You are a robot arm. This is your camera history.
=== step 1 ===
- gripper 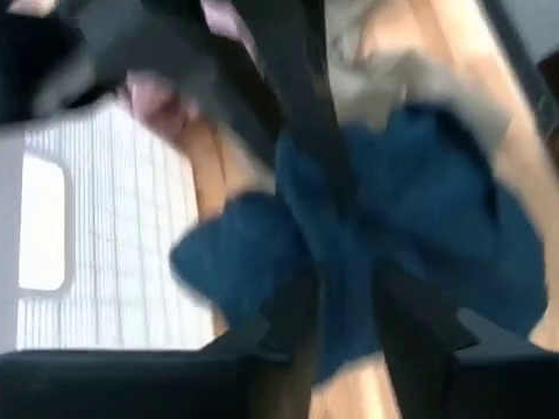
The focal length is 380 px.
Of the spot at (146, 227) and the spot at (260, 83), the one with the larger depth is the spot at (146, 227).
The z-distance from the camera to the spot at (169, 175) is 0.379 metres.
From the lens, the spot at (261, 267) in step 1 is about 0.129 metres away.
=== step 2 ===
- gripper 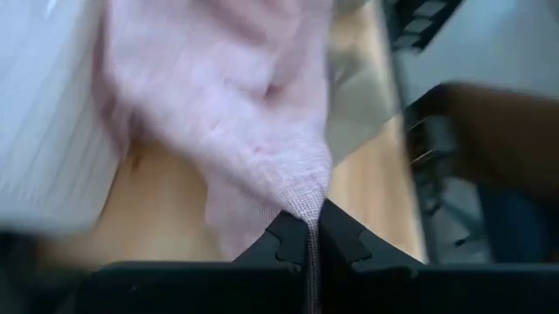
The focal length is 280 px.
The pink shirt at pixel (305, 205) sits 0.086 metres from the camera.
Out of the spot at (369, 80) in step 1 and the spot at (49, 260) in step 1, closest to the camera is the spot at (49, 260) in step 1.
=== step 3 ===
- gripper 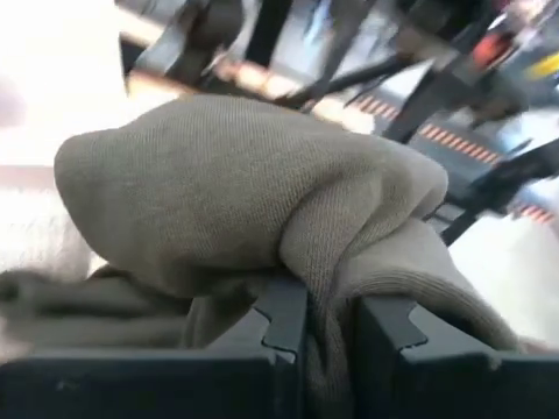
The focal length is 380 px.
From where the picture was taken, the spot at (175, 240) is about 0.103 metres away.
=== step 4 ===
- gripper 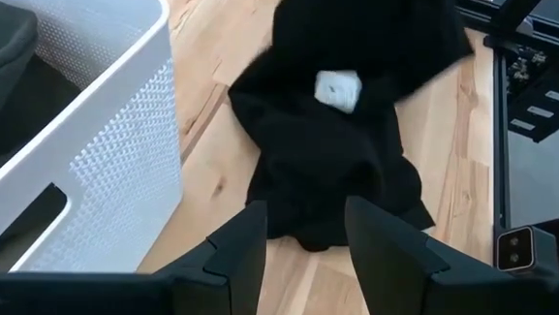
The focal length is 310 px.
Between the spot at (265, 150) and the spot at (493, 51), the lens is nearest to the spot at (265, 150).
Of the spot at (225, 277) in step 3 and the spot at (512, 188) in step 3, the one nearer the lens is the spot at (225, 277) in step 3.
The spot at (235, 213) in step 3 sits 0.096 metres from the camera.
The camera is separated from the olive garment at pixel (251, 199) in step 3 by 0.094 metres.
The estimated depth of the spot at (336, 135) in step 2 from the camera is 0.352 metres.
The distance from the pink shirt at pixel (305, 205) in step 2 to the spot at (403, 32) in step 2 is 0.724 metres.
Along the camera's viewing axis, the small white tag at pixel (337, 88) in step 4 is 0.374 metres out.
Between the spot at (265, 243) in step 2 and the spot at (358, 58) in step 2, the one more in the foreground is the spot at (265, 243) in step 2.
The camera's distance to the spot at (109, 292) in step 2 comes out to 0.036 metres.
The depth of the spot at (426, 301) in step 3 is 0.078 metres.
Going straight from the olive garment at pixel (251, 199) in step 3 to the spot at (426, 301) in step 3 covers 0.046 metres.
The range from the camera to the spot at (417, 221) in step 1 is 0.130 metres.
